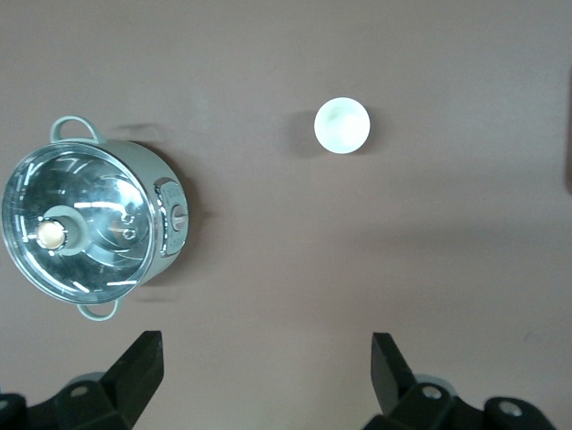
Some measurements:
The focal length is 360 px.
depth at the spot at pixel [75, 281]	56 centimeters.
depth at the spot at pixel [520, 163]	56 centimeters.
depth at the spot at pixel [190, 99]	60 centimeters.
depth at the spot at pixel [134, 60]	59 centimeters.
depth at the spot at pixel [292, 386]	67 centimeters.
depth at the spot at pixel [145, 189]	49 centimeters.
